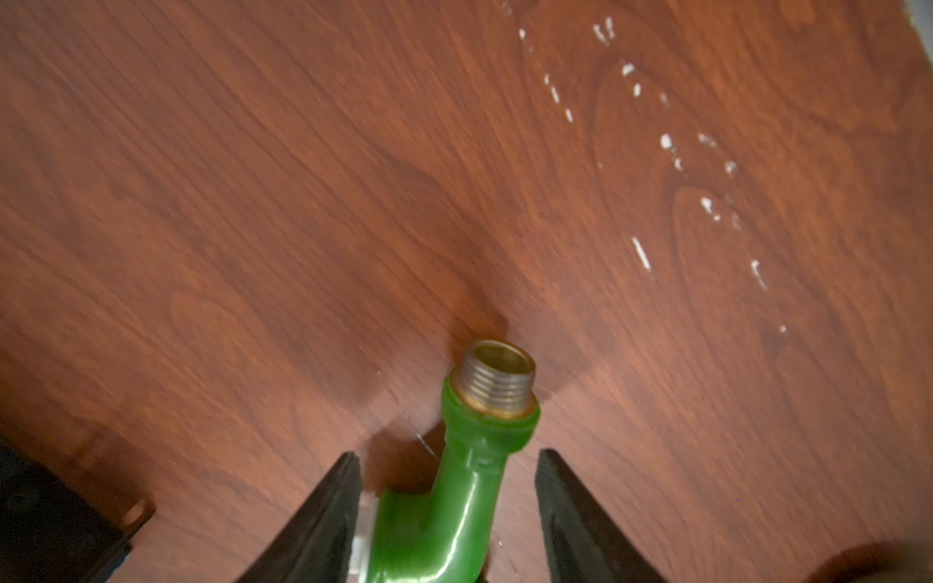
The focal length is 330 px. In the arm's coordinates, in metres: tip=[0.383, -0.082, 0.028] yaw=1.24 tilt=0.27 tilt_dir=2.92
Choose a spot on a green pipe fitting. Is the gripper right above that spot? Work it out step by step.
Green pipe fitting: pixel (475, 484)
Where the gripper would land: (456, 474)
Error right in the picture ≈ 0.005 m
Error up in the picture ≈ 0.001 m
Picture right, in the arm's axes = (cos(yaw), sin(yaw)) = (cos(1.24), sin(1.24)) = (0.325, 0.946)
Picture up, in the arm's axes = (-sin(yaw), cos(yaw)) = (-0.946, 0.325)
Move = error right × picture right + error up × picture up = 0.005 × (0.325, 0.946) + 0.001 × (-0.946, 0.325) = (0.001, 0.005) m
New position = tip + move = (0.383, -0.082) + (0.001, 0.005) = (0.384, -0.077) m
Distance to move = √(0.001² + 0.005²) = 0.005 m
Lined up (within 0.02 m)? 0.005 < 0.02, so yes
